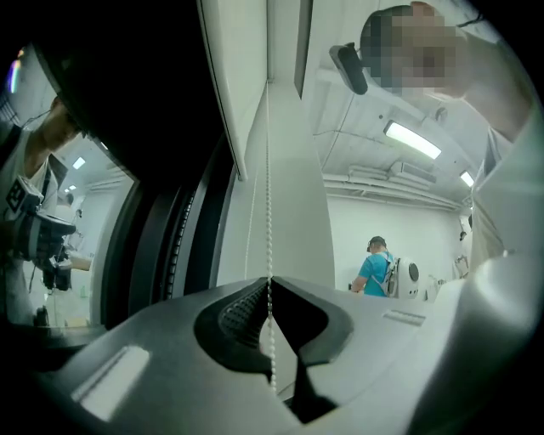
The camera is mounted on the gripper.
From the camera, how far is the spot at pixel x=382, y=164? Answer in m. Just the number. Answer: 1.72
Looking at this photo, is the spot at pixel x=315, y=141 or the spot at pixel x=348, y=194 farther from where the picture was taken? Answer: spot at pixel x=348, y=194
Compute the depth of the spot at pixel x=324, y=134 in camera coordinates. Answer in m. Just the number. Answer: 1.46
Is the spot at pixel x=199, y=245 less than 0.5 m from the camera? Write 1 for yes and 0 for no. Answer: 1
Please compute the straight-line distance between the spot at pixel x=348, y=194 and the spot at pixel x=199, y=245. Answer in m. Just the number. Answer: 2.46
